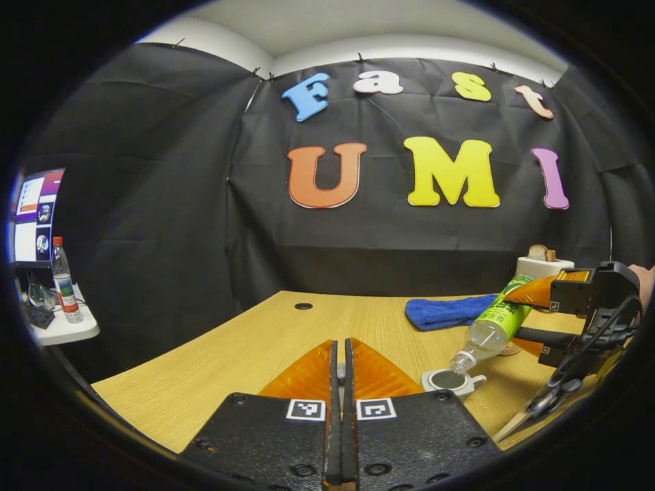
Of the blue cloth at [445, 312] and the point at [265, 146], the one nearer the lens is the blue cloth at [445, 312].
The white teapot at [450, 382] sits 165 mm from the camera.
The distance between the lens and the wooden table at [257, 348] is 353 mm.
